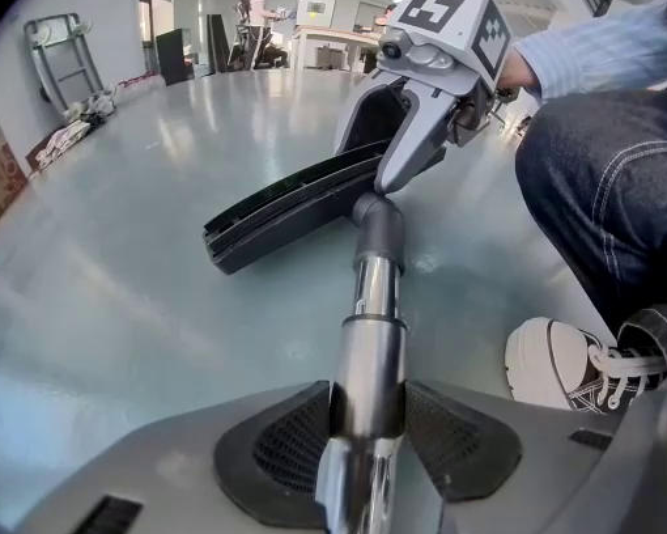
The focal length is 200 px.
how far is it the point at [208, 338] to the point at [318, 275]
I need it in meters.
That's roughly 0.092 meters.
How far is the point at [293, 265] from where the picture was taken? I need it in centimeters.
16.4 centimeters or so.
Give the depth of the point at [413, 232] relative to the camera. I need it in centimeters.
20.5 centimeters, roughly.
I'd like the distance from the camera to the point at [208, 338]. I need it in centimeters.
12.2 centimeters.
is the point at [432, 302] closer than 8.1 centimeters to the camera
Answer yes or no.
no
